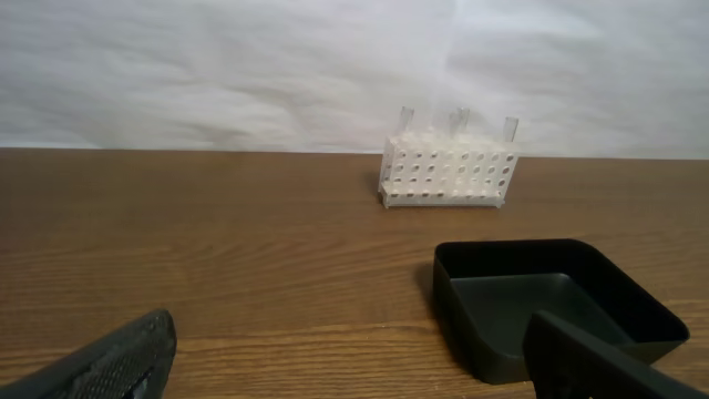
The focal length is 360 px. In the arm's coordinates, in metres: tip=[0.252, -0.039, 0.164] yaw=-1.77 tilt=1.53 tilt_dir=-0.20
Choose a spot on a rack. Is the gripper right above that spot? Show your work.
Rack: at (448, 173)
Going straight down, the gripper lands: below the picture
Error right in the picture ~ 0.137 m
Error up in the picture ~ 0.382 m
Picture right, in the arm's axes = (cos(yaw), sin(yaw)) = (cos(-1.77), sin(-1.77)) = (-0.198, -0.980)
Picture up, in the arm's axes = (-sin(yaw), cos(yaw)) = (0.980, -0.198)
Move = error right * picture right + error up * picture up = 0.137 * (-0.198, -0.980) + 0.382 * (0.980, -0.198) = (0.347, -0.210) m
Goal = tip + move = (0.252, -0.039) + (0.347, -0.210) = (0.599, -0.249) m
Distance to move = sqrt(0.347**2 + (-0.210)**2) = 0.406 m
Lined up (within 0.02 m)? 0.406 >= 0.02, so no
